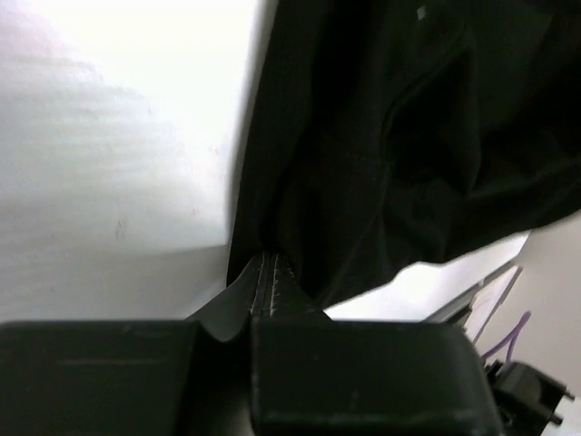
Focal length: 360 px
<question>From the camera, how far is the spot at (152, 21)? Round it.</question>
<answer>Around 9 cm.</answer>
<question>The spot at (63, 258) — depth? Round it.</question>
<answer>Around 11 cm.</answer>
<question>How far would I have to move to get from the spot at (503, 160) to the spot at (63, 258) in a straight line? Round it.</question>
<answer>Around 25 cm.</answer>
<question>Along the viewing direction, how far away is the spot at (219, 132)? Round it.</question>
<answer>Around 12 cm.</answer>
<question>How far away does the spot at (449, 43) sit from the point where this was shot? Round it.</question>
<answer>Around 15 cm.</answer>
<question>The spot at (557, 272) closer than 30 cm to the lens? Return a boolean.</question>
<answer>False</answer>
